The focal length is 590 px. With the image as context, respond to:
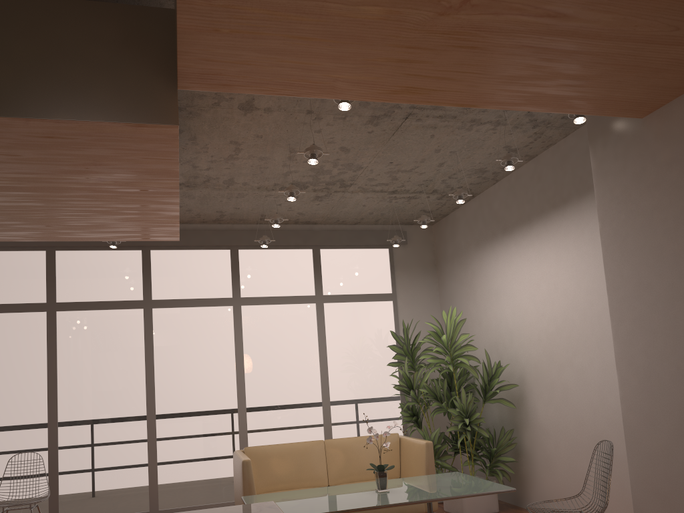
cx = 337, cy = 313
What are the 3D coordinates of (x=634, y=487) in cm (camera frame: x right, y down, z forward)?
(179, 105, 356)

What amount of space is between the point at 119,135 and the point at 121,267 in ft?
14.1

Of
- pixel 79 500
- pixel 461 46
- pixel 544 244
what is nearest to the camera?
pixel 461 46

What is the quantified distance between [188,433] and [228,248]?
224 cm

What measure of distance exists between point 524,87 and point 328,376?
15.8ft

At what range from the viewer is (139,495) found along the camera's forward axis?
21.4 feet

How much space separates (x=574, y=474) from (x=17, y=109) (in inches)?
195

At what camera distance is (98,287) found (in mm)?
6698

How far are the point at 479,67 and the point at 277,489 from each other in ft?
14.0

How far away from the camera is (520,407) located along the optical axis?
601 cm

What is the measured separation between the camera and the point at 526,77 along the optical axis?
2826mm

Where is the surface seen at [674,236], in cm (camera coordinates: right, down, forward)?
(183, -42, 321)

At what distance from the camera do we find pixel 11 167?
3057 millimetres

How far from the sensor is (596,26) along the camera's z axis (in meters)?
2.44

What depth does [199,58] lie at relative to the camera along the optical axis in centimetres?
248

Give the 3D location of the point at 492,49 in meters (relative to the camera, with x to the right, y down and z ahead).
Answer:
(0.67, -1.15, 2.57)

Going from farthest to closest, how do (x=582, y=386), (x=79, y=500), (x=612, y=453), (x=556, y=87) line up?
(x=79, y=500) → (x=582, y=386) → (x=612, y=453) → (x=556, y=87)

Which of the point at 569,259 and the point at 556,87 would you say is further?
the point at 569,259

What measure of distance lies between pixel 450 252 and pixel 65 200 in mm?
4896

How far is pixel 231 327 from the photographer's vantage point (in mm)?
7022

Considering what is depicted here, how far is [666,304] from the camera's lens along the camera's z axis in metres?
3.27

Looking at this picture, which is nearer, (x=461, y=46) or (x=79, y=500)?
(x=461, y=46)

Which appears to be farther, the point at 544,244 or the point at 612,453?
the point at 544,244
